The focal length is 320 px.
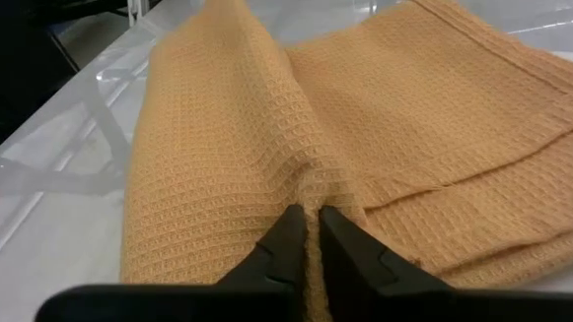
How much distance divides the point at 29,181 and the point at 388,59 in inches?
8.96

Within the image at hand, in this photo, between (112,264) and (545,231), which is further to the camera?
(112,264)

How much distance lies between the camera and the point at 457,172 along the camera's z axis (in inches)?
4.99

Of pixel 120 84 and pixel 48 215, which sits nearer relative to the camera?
pixel 48 215

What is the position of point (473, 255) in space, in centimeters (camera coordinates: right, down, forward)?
(6.1, 3.1, 10.3)

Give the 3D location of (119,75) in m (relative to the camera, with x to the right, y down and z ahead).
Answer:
(-0.144, -0.074, 0.272)

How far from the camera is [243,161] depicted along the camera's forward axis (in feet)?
0.385

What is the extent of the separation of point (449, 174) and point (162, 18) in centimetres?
36.2

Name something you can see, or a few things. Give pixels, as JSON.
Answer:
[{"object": "cloth", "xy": [307, 229]}]

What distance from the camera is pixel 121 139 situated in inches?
7.89

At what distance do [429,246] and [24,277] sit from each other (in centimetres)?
16.9

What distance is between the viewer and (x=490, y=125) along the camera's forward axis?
14.1 centimetres

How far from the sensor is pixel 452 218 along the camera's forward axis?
114 millimetres

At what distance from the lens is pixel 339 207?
0.102m

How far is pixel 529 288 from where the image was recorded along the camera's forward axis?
0.326 ft

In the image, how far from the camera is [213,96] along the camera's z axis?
146 millimetres

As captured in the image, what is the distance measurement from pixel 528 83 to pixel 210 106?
14.9 centimetres

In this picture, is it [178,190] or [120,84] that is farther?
[120,84]
